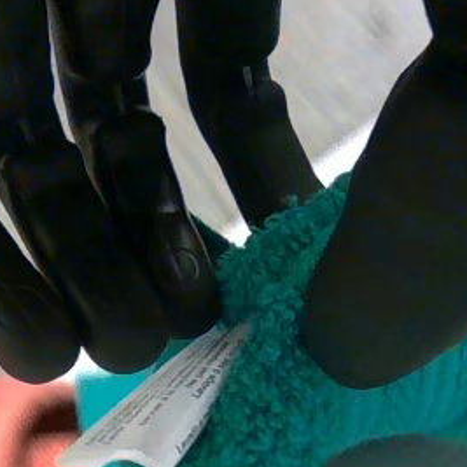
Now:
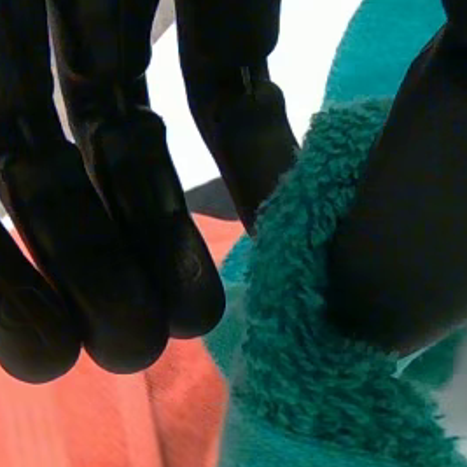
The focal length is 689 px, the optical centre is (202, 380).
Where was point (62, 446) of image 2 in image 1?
out of view
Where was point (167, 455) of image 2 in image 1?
out of view
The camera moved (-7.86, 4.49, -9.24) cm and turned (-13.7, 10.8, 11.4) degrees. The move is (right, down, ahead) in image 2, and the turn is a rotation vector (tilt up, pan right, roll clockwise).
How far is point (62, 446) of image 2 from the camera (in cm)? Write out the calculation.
In image 1: out of view, so can't triangulate
Depth by eye ≈ 31.9 cm
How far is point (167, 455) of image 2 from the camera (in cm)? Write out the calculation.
In image 1: out of view, so can't triangulate
Depth by eye ≈ 32.5 cm
